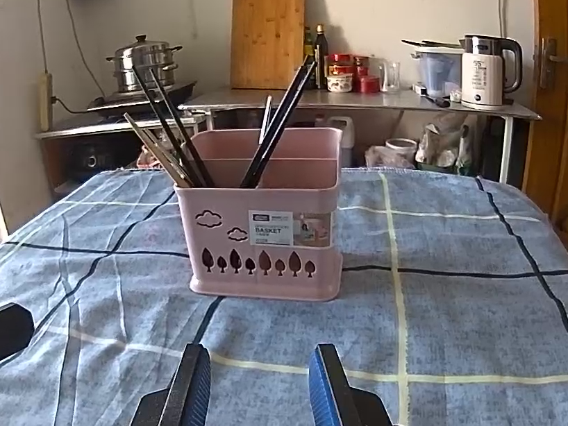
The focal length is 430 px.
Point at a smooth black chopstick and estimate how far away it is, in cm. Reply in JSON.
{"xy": [195, 155], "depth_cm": 40.7}
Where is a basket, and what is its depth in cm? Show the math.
Position in the image: (268, 240)
Opposite edges: (181, 215), (334, 214)
Apparent size = √((334 - 181)² + (215 - 214)²) = 153 px
True size ≈ 13.9 cm
Depth = focal length × true size / apparent size = 430 × 13.9 / 153 = 39.1 cm
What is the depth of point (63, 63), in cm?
159.9
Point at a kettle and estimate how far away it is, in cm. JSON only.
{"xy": [485, 87], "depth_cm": 112.5}
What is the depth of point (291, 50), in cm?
157.8
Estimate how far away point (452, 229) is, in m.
0.501
